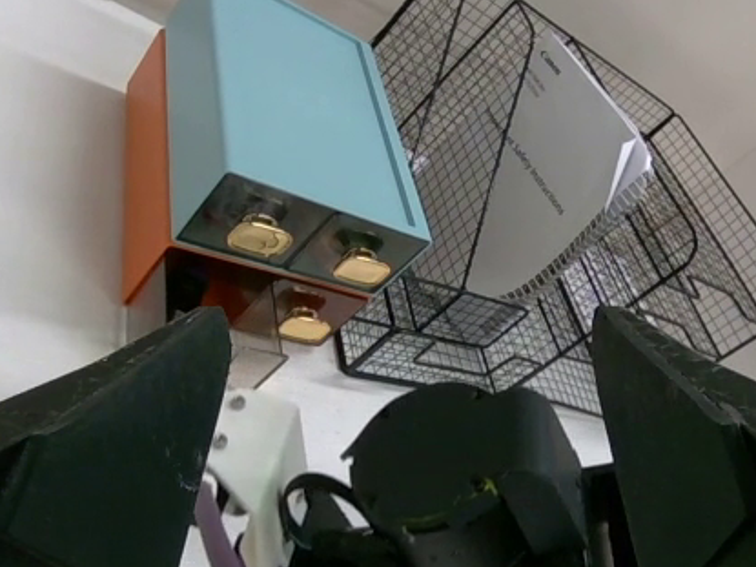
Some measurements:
Which way to the teal box at pixel (288, 164) from the tool tip, left or right? Answer in a sentence.
Answer:
Horizontally, the teal box at pixel (288, 164) is offset from the gripper to the left.
So how far away from us is the teal box at pixel (288, 164) in this picture? Answer in a sentence.
Answer:
Relative to the camera, the teal box at pixel (288, 164) sits at a depth of 45.0 centimeters.
